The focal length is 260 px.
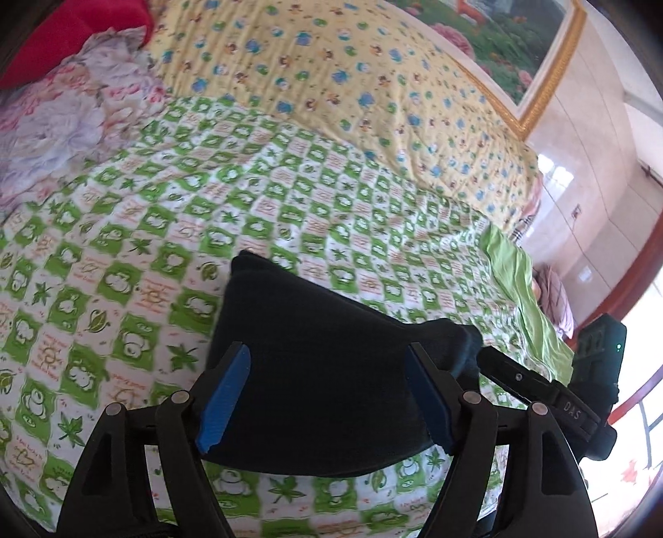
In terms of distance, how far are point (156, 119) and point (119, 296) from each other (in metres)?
0.415

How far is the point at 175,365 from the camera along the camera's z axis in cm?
16.7

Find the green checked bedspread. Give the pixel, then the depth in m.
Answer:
(165, 231), 0.244 m

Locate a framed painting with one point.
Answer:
(518, 45)

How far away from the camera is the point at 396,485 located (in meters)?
0.157

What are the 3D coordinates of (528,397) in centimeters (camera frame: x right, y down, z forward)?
(11.2, 6.7, 9.5)

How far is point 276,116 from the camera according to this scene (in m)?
0.500

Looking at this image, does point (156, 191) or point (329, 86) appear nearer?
point (156, 191)

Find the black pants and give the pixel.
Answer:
(323,372)

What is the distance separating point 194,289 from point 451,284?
1.382 feet

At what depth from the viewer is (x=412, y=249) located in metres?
0.488

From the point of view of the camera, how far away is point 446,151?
601 mm

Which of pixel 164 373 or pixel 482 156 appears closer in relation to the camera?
pixel 164 373

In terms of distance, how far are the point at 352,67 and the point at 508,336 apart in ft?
2.155

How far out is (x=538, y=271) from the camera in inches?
56.50

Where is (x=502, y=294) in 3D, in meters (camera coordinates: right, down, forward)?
(0.437, 0.045, 0.519)

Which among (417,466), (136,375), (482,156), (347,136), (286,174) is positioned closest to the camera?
(136,375)

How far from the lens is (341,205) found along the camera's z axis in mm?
459

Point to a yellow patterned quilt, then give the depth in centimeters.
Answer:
(352, 91), 46.2 centimeters

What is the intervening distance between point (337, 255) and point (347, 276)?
3.9 cm

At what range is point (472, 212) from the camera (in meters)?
0.667
